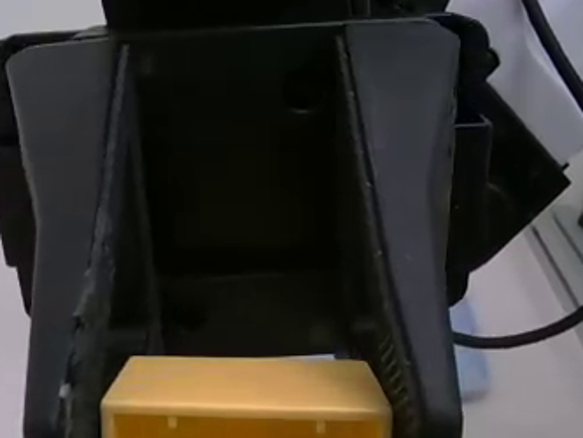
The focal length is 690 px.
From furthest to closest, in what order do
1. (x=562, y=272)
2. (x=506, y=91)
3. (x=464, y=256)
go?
(x=562, y=272) > (x=506, y=91) > (x=464, y=256)

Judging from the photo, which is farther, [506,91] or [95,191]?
[506,91]

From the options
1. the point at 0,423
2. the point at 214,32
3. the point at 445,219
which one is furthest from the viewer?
the point at 0,423

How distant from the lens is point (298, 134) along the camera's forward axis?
128 mm

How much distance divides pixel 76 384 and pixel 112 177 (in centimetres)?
3.3

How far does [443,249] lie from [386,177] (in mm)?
13

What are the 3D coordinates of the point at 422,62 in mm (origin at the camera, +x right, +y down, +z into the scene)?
(21, -25, 113)

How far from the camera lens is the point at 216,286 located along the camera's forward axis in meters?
0.14

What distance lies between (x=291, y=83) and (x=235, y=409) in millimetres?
68

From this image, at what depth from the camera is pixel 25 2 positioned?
0.88 metres

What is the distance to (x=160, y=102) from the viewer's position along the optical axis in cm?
12.3

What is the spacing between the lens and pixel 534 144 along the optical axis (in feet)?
0.77

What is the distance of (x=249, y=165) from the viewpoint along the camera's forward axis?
129mm

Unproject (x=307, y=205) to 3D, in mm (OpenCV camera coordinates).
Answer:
(3, -2, 134)

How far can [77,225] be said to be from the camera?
0.275 feet

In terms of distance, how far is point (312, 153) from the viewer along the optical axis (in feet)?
0.42

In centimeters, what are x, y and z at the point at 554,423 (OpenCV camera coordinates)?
(20.7, 16.2, 54.9)

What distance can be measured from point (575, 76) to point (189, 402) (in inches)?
7.86

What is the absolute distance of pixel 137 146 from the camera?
4.68 inches

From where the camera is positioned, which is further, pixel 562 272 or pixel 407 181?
pixel 562 272

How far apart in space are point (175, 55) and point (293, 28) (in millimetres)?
21
